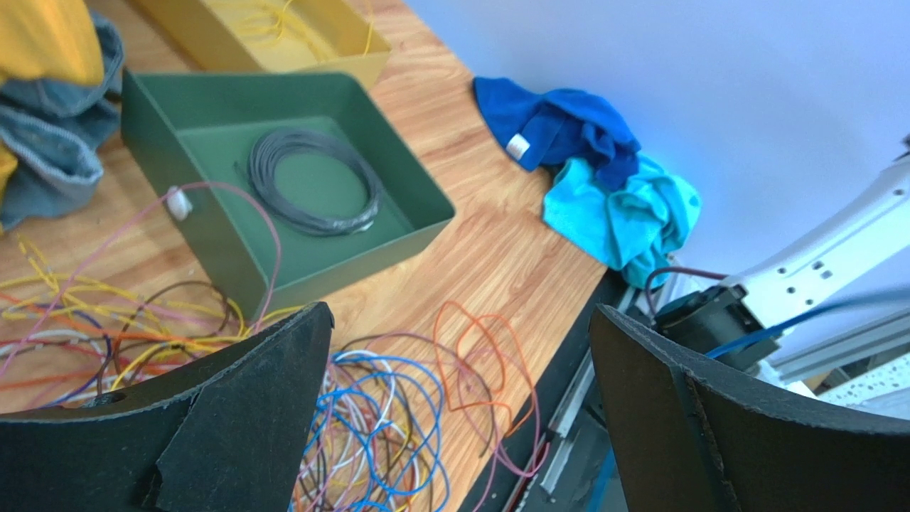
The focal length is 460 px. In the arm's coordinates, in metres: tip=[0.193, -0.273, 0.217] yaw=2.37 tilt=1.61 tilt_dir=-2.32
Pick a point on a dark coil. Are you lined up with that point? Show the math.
Dark coil: pixel (310, 181)
Going straight down, the gripper lands at: (288, 486)
Offset right in the image ~ -0.049 m (measured parallel to the ground, though from here the point appears right of the landing spot)
Offset up in the image ~ 0.250 m
Image right, in the arm's axes = (cos(yaw), sin(yaw)) = (cos(2.37), sin(2.37)) = (-0.717, 0.697)
Image up, in the arm's axes = (-sin(yaw), cos(yaw)) = (-0.697, -0.717)
Move = offset right * image right + offset up * image up = -0.049 * (-0.717, 0.697) + 0.250 * (-0.697, -0.717) = (-0.139, -0.213) m
New position = tip + move = (0.193, -0.273) + (-0.139, -0.213) = (0.054, -0.486) m
Length of the move = sqrt((-0.139)**2 + (-0.213)**2) = 0.254 m
Lined up (within 0.02 m)? 0.254 >= 0.02, so no
